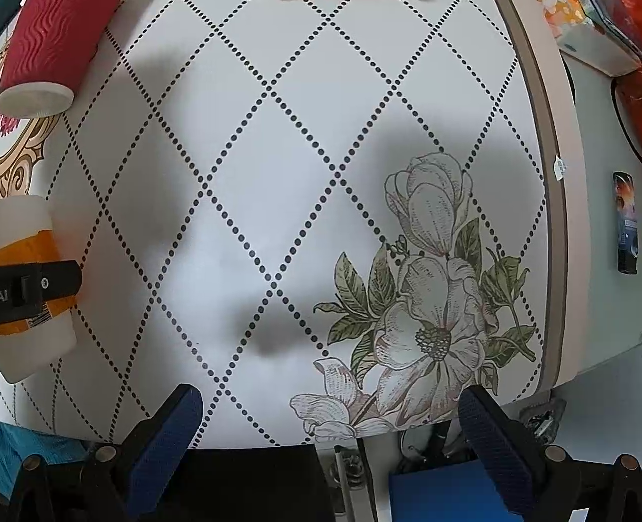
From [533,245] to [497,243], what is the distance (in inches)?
1.26

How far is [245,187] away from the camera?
168 millimetres

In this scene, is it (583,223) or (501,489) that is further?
(583,223)

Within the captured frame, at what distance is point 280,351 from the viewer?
0.178 metres

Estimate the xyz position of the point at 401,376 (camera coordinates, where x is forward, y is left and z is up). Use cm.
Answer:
(17.9, -5.1, -7.2)

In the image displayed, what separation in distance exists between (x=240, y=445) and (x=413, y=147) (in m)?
0.226

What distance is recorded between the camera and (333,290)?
0.175m

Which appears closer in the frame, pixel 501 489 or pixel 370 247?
pixel 501 489

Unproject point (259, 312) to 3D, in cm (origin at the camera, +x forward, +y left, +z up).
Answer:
(17.5, 3.6, -2.9)

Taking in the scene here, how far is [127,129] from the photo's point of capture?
0.158m

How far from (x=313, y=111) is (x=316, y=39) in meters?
0.054

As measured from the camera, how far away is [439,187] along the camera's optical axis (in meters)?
0.170

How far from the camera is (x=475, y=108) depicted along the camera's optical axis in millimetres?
165

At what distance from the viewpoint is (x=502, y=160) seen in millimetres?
168

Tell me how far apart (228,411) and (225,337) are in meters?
0.053

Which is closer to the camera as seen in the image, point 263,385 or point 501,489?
point 501,489

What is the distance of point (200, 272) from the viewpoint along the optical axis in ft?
0.561

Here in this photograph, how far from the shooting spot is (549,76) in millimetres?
150

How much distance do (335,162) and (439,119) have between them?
0.071 m

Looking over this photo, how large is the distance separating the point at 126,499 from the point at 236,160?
0.165 metres

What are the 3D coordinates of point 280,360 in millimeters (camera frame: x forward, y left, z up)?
(178, 25, -60)
